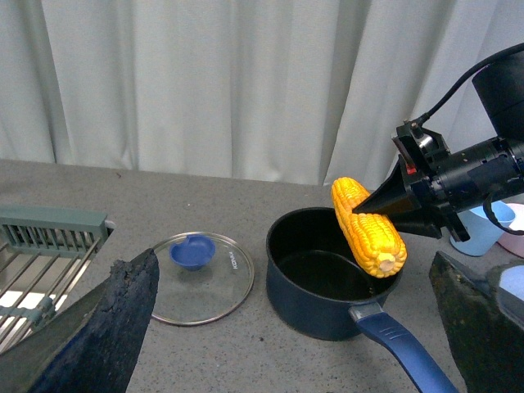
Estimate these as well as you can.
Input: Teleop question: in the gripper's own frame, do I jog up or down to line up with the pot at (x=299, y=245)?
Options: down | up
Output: down
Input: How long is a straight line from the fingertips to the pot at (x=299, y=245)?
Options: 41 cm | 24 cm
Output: 41 cm
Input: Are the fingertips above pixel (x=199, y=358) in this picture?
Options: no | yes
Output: yes
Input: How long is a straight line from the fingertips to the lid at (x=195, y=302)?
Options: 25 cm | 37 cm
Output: 37 cm
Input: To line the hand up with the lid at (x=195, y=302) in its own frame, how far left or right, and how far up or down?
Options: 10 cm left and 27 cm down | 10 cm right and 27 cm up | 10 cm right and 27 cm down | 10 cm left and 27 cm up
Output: 10 cm left and 27 cm down
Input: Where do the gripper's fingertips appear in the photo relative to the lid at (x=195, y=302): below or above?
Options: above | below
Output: above
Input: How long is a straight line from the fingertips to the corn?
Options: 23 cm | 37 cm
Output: 23 cm
